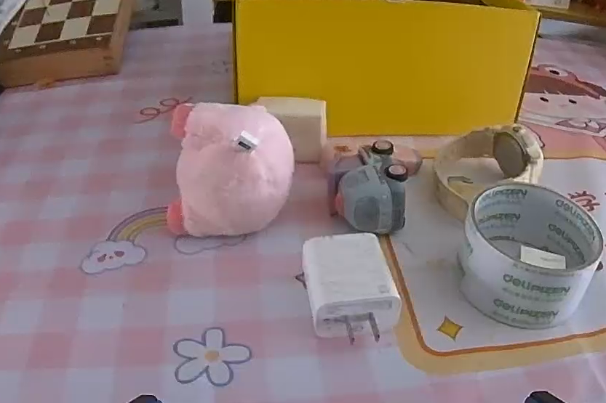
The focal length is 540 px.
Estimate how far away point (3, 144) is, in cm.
40.8
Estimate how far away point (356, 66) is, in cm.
38.8
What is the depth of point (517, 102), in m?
0.433
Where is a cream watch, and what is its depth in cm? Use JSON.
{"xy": [490, 163], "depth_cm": 41.8}
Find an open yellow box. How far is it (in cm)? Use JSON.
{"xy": [381, 72], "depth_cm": 39.5}
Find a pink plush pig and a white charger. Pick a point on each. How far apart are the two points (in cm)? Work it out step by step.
Pink plush pig: at (232, 173), depth ≈ 29.0 cm
White charger: at (350, 284), depth ≈ 27.4 cm
Offset in the image plane ≈ 8.8 cm
Depth offset = 29.0 − 27.4 = 1.6 cm
Distance = √(offset in the image plane² + depth offset²) = √(8.8² + 1.6²) = 8.9 cm
